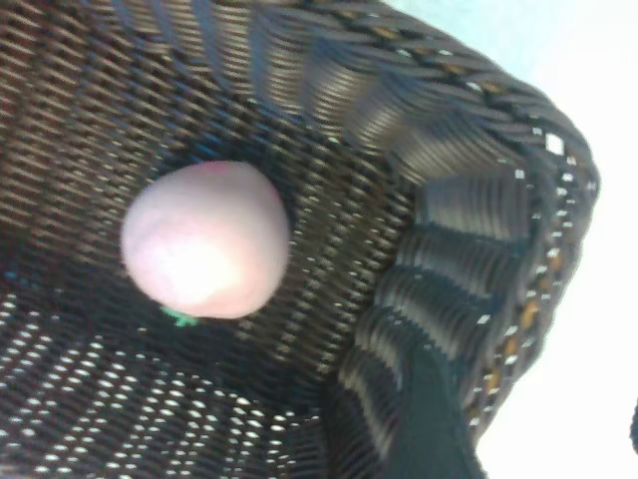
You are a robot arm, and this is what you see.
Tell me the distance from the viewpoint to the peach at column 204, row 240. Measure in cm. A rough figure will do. 19 centimeters
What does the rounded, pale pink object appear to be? It appears to be a peach, possibly an artificial one.
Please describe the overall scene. The photo looks into a dark woven basket with a braided rim. A pale pink, rounded object resembling a peach, with a small green part at its lower edge, rests inside. The area beyond the basket is very bright and mostly white.
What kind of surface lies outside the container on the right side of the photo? A plain, bright white surface.
